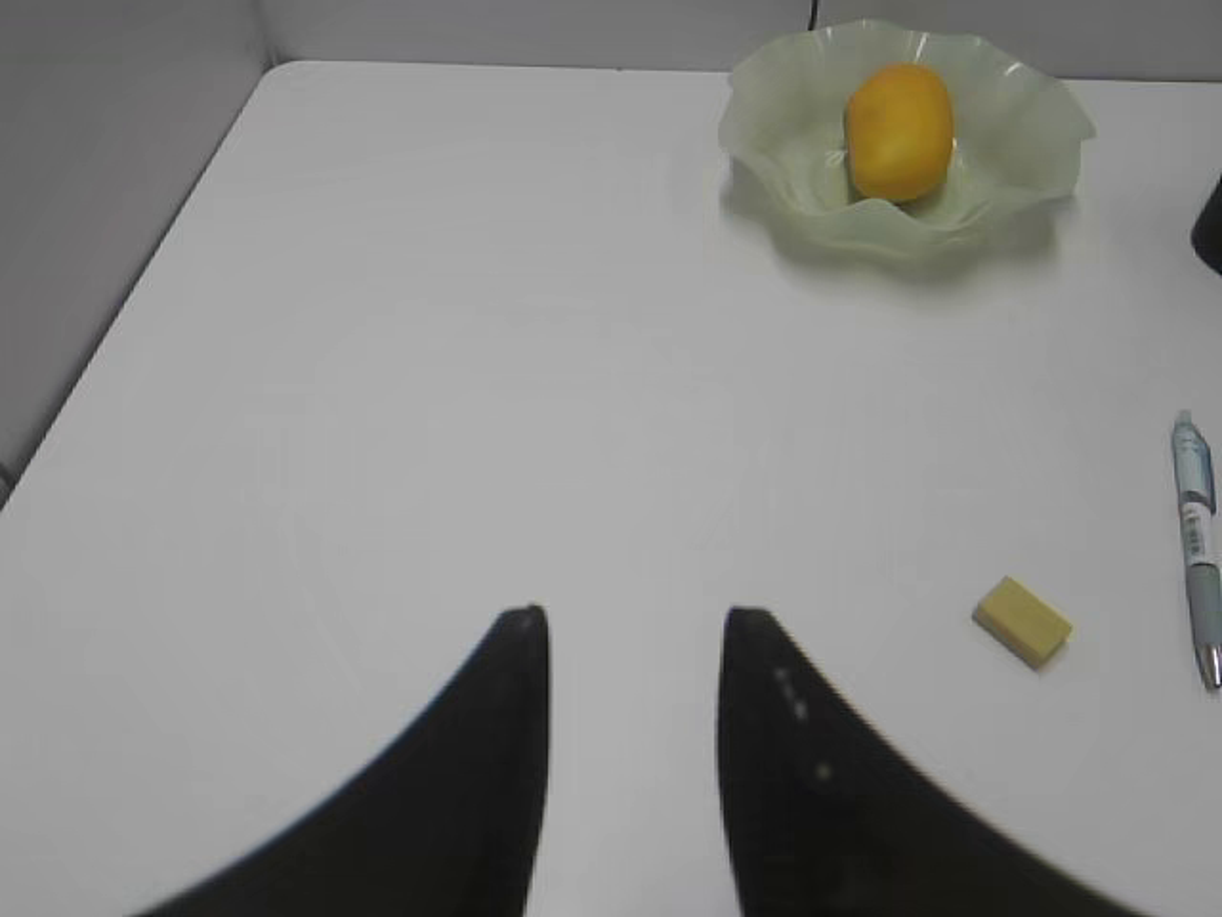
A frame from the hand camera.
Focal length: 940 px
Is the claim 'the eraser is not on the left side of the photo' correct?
Yes.
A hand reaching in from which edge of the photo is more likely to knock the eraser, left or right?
Right.
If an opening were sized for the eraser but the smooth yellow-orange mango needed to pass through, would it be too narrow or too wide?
Too narrow.
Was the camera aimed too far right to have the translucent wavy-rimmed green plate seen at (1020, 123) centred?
No.
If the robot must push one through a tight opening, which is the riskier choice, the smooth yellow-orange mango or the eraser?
The smooth yellow-orange mango.
